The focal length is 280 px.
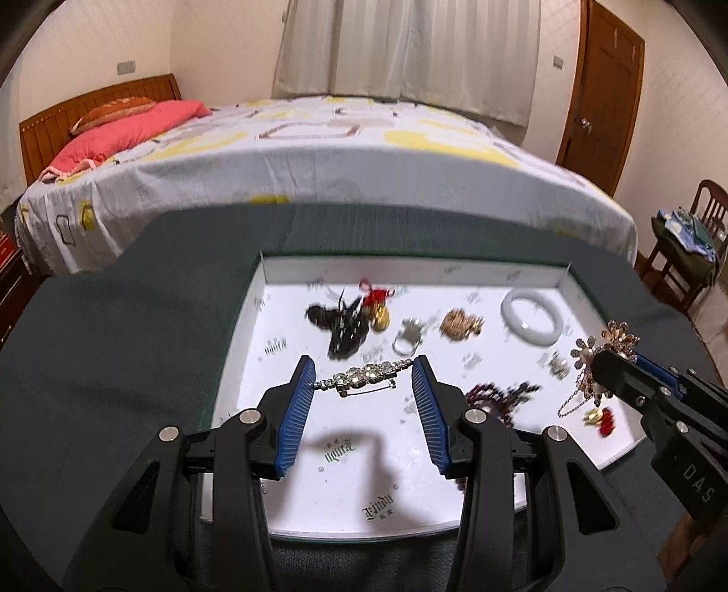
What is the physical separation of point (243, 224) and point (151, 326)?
0.211m

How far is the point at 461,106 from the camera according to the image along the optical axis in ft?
4.495

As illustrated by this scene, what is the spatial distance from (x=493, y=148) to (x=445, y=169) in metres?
0.258

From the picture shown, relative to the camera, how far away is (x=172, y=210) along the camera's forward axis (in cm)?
41.7

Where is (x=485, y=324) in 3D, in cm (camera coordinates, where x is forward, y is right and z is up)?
(23.1, 10.7, -2.6)

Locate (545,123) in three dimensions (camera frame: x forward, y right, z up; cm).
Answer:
(142.3, 129.8, 122.5)

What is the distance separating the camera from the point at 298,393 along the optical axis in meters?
0.095

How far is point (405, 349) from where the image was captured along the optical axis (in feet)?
0.678

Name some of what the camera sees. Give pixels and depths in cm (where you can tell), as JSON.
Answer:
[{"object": "long rhinestone bar brooch", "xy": [364, 377], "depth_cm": 11.9}, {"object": "brown door", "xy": [605, 82]}, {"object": "wooden chair", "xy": [674, 253]}, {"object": "black hair ornament", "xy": [344, 330], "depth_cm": 20.2}, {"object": "bed", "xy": [319, 150], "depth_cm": 41.2}, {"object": "white jade bangle", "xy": [530, 318]}]

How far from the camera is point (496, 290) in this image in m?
0.264

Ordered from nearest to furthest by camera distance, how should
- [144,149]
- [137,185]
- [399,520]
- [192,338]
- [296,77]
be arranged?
[399,520], [192,338], [137,185], [144,149], [296,77]

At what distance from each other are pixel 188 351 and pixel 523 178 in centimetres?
53.6

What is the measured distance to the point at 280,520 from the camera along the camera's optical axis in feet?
0.364

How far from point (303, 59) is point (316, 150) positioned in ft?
4.805

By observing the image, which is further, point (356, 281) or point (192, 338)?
point (356, 281)

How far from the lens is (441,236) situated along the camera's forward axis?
36.8cm

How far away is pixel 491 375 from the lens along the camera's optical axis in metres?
0.191

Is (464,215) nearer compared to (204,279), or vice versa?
(204,279)
